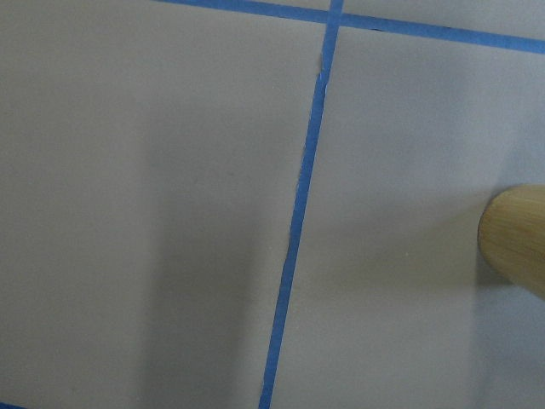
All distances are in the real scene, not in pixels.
From the spot at pixel (460, 48) to the spot at pixel (186, 60) it is 0.22 m.
The spot at pixel (186, 60) has a depth from the camera of 0.33 m.
Taking depth into account, the spot at pixel (410, 246) and the spot at pixel (479, 368) are 0.12 m apart.
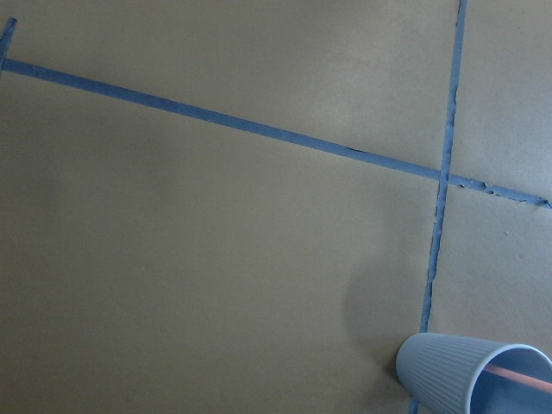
From the spot at pixel (461, 394) to the spot at pixel (485, 194) it is 0.21 m.
The spot at pixel (110, 285) has a depth from the camera of 0.31 m.
Taking depth into account, the spot at pixel (110, 285) and the spot at pixel (435, 43) are 0.38 m apart.
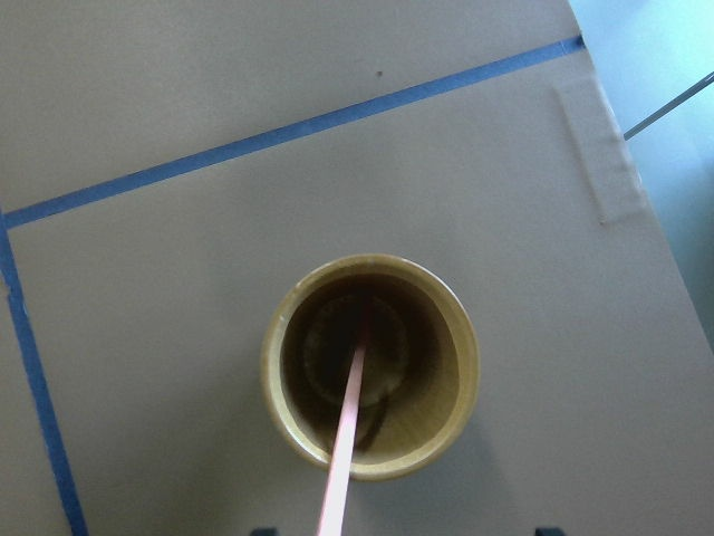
From the spot at pixel (646, 444) to the spot at pixel (527, 115) it is 0.22 m.
The spot at pixel (247, 463) has a depth from the camera of 0.31 m.
Taking depth into account, the spot at pixel (247, 463) and the spot at pixel (634, 408) are 0.24 m apart.
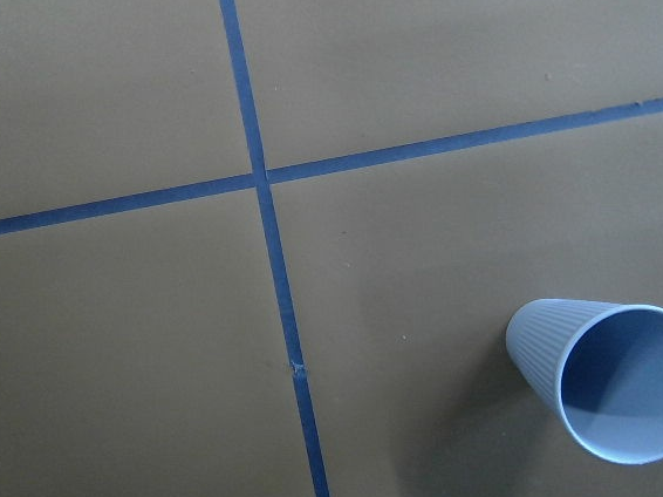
From the spot at pixel (613, 283) to the spot at pixel (280, 483) it is 0.27 m.
The spot at pixel (280, 483) has a depth from the camera of 0.37 m.
Taking depth into account, the spot at pixel (477, 449) and the spot at pixel (644, 72) are 0.28 m apart.
